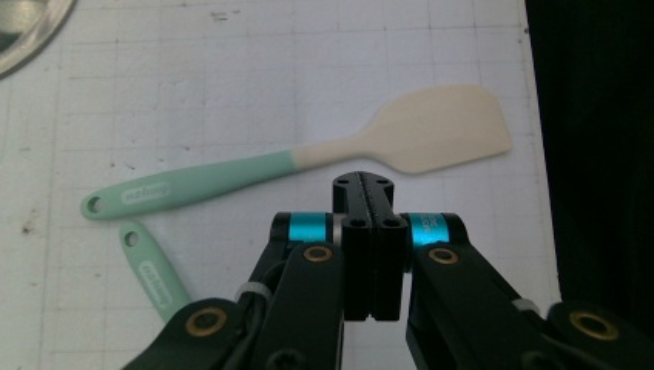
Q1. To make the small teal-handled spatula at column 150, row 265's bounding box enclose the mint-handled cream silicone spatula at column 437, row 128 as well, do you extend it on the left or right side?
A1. Right

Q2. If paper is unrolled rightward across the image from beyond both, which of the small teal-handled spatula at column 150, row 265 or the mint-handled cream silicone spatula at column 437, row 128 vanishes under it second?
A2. The mint-handled cream silicone spatula

